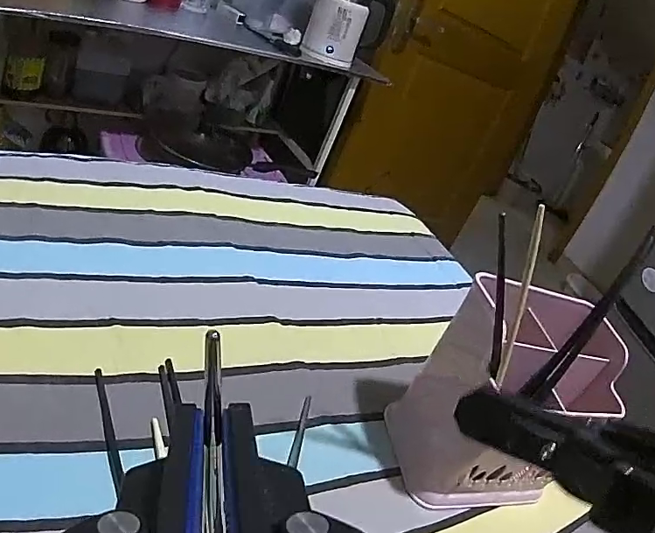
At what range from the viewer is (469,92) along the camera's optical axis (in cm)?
180.3

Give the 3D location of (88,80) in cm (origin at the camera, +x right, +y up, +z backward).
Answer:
(-65.4, 53.5, -135.0)

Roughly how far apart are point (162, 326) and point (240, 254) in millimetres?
137

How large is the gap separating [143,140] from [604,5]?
340.0 centimetres

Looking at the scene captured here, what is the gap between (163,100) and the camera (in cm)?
148.1

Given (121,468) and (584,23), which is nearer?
(121,468)

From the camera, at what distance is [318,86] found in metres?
1.668

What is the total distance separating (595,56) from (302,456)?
403.4 cm

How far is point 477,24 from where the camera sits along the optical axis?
1619 mm

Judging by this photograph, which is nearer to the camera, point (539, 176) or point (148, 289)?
point (148, 289)

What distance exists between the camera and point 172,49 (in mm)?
1455

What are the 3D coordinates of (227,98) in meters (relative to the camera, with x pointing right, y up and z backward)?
(-0.290, 0.513, -1.567)

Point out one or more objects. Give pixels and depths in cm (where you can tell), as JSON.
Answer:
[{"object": "thin metal chopstick", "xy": [212, 368]}, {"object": "striped tablecloth", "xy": [46, 298], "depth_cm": 36.0}, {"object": "holder", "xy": [449, 472], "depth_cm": 34.8}]

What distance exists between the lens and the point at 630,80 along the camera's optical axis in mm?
3404

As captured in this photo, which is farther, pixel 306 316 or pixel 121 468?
pixel 306 316

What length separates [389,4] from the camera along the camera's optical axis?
1.330 m

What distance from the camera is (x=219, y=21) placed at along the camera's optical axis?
1372 millimetres

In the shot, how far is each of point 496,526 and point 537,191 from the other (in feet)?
12.400
